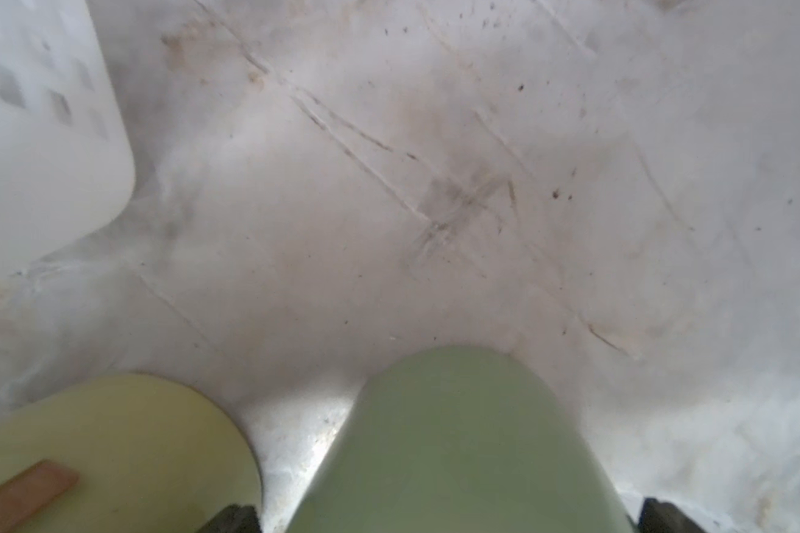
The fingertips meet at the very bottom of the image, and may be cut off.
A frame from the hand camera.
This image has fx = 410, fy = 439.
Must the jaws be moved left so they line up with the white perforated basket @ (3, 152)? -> yep
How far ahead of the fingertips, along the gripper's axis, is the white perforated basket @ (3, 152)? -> 0.9 centimeters
